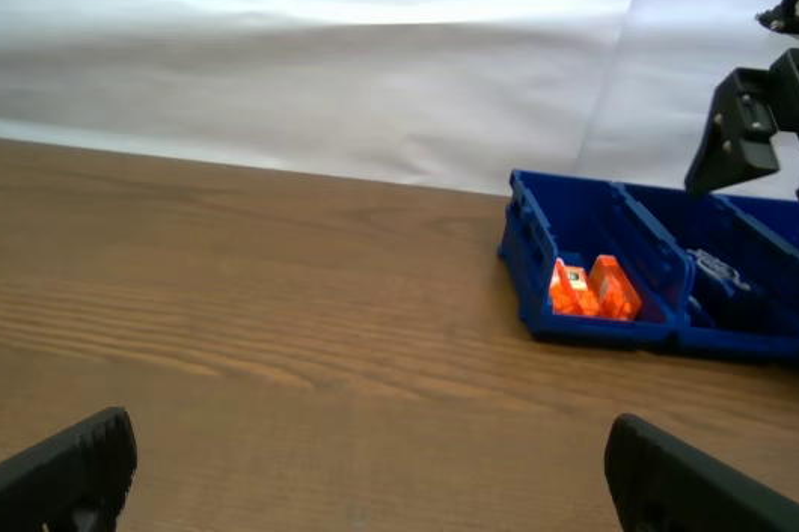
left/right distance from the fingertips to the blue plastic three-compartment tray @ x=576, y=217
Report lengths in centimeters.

right: 18.4 centimeters

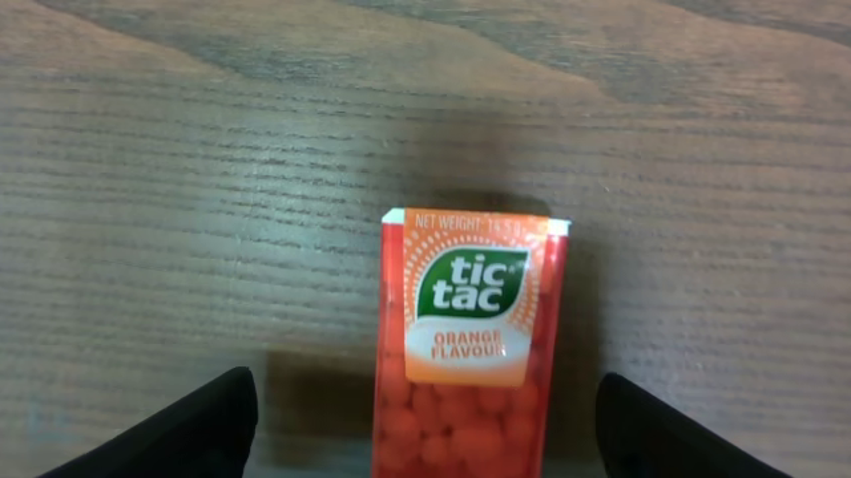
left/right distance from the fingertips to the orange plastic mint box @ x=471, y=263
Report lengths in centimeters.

right: 1.0 centimeters

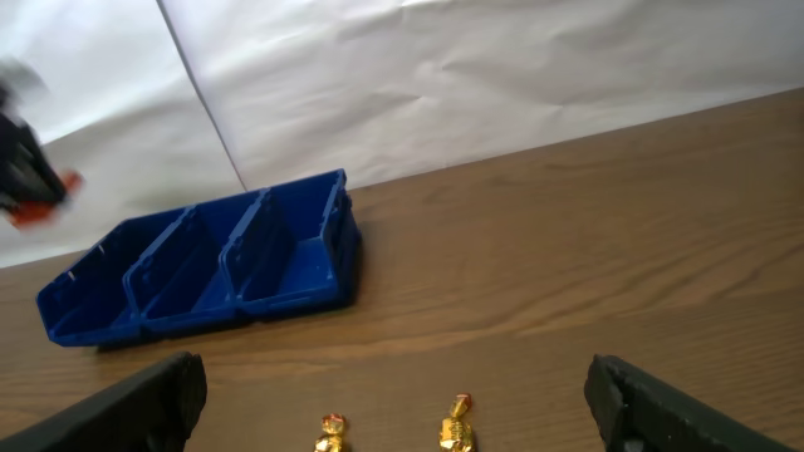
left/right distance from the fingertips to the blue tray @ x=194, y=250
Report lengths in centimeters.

left: 24.4 centimeters

